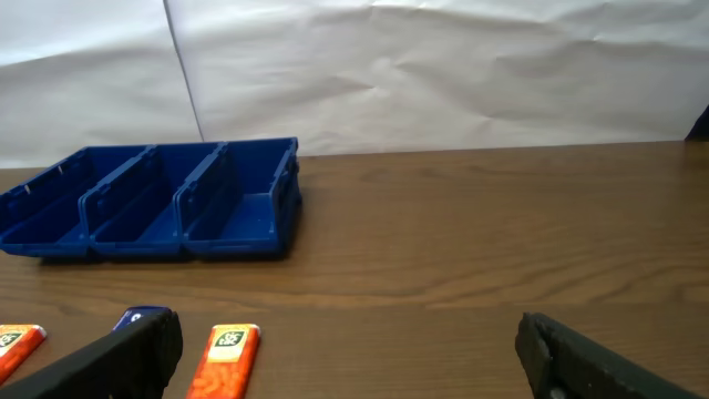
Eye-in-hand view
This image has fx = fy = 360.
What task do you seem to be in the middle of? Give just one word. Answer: Sorting
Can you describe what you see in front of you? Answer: Three joined blue plastic bins sit on a brown wooden table in front of a white backdrop, with two orange packs and a partly hidden blue item near my black gripper fingers.
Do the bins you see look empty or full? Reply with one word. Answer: Empty
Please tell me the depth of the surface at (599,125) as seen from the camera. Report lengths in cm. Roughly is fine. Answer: approximately 58cm
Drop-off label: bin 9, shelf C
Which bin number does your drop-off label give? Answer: Bin 9
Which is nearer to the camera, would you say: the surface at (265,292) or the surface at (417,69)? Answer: the surface at (265,292)
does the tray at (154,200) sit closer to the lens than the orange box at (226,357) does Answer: no
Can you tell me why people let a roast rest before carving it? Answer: Resting helps the meat hold on to its juices when it is cut.
